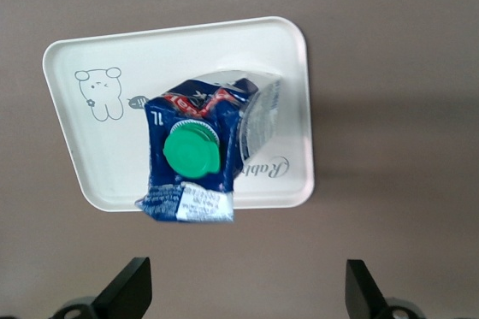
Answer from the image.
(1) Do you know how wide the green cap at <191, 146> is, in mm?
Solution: A gripper closing on the green cap at <191, 146> needs an opening of about 34mm.
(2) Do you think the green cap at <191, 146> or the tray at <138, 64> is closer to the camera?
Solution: Of the green cap at <191, 146> and the tray at <138, 64>, the lower depth value goes to the green cap.
